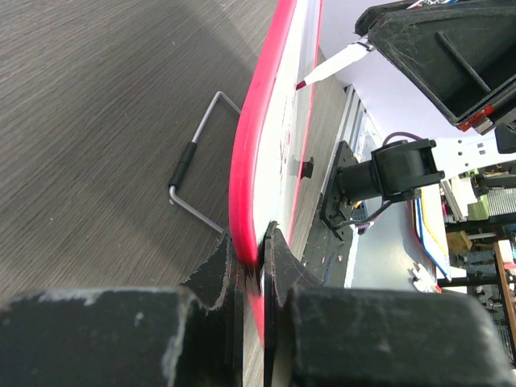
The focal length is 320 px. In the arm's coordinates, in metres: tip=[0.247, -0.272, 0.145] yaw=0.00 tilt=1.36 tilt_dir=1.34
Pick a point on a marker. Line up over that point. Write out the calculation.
Marker: at (359, 48)
Where the gripper would land: (123, 266)
Offset right in the picture ≈ 0.029 m
Offset up in the picture ≈ 0.099 m
Picture right, in the arm's axes = (cos(yaw), sin(yaw)) = (cos(0.00), sin(0.00)) = (1.000, 0.000)
Picture up, in the arm's axes = (-sin(yaw), cos(yaw)) = (0.000, 1.000)
Move = offset right × picture right + offset up × picture up = 0.029 × (1.000, 0.000) + 0.099 × (0.000, 1.000) = (0.029, 0.099) m
Goal = tip + move = (0.247, -0.272) + (0.029, 0.099) = (0.276, -0.173) m
Distance to move = √(0.029² + 0.099²) = 0.103 m
Already lined up (within 0.02 m)? 0.103 ≥ 0.02, so no
